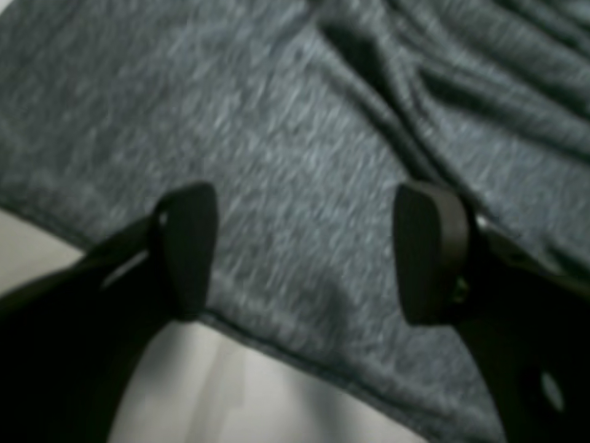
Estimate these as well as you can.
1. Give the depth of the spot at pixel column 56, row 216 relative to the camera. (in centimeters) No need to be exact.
15 cm.
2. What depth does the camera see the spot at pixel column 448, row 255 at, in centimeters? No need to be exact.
7 cm.
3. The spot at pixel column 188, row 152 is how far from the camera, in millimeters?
173 mm.
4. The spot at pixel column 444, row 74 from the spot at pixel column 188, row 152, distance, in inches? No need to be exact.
6 in.
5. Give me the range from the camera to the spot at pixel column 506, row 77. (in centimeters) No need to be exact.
22 cm.
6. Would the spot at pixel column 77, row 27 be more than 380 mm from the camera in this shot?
Nope.
